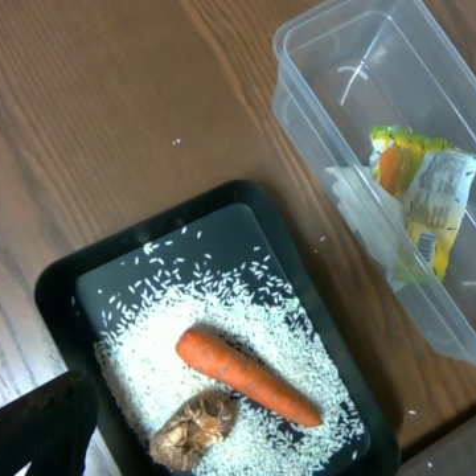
The carrot located at (205,352), relative to the gripper: left side or right side?
A. right
B. left
B
The carrot located at (205,352) — how far ahead of the fingertips along the approach axis?
A. 19 cm
B. 2 cm
C. 5 cm
D. 9 cm
A
Please estimate the fingertips' distance from the black tray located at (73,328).
A. 21 cm
B. 30 cm
B
